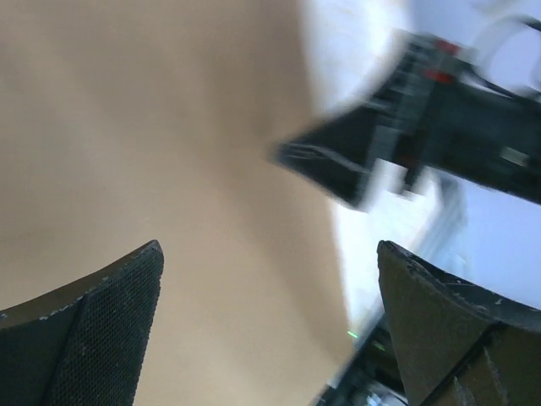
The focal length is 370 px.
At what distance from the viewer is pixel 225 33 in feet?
0.810

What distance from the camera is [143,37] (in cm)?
21.0

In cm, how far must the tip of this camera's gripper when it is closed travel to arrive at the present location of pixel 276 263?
17.2

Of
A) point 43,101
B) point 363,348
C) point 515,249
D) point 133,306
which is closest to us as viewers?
point 133,306

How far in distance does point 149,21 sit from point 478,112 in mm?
196

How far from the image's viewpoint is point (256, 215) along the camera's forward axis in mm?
293

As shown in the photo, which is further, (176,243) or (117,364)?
(176,243)

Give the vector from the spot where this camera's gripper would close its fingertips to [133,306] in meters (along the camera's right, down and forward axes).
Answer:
(-0.043, 0.014, -0.033)

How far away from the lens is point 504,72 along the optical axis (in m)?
0.457

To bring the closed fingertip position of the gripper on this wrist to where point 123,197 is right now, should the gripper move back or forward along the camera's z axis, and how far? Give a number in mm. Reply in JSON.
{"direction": "forward", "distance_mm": 67}

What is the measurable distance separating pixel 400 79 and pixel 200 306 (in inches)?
7.90

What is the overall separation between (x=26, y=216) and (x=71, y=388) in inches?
5.29

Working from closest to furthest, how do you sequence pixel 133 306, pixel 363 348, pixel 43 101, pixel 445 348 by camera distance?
pixel 445 348 → pixel 133 306 → pixel 43 101 → pixel 363 348

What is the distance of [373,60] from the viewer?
0.372 m

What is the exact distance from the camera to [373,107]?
0.213m

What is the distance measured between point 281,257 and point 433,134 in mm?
166

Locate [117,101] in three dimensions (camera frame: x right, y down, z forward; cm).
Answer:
(-8.7, -5.7, 20.5)

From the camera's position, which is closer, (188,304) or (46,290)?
(46,290)

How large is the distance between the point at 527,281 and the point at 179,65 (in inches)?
27.40

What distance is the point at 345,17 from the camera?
33.1 centimetres

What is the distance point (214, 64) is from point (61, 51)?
93mm

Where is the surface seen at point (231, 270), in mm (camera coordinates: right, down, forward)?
(-30, 52, 283)

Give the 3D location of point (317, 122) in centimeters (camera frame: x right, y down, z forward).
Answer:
(4.2, -7.2, 32.7)

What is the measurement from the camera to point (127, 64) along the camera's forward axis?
20.6 centimetres

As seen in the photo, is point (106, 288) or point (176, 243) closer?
point (106, 288)

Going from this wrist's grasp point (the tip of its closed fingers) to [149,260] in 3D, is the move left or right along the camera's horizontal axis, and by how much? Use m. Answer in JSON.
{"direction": "left", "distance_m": 0.043}

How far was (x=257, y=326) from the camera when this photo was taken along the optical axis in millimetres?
314
